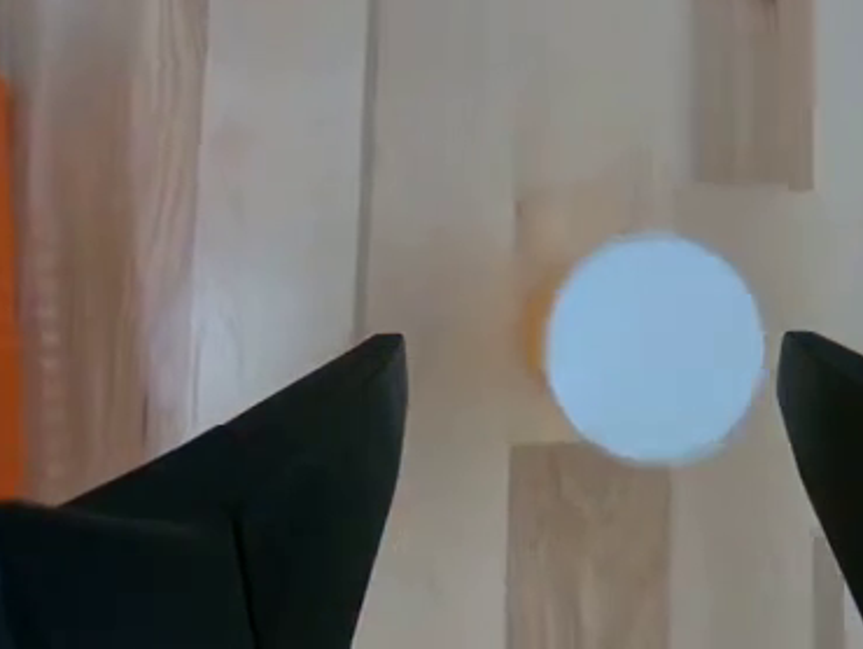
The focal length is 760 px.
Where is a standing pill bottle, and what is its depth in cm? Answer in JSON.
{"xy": [651, 344], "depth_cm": 15.1}
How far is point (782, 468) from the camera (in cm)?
22.0
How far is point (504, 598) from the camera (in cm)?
20.8
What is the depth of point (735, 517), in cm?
21.7
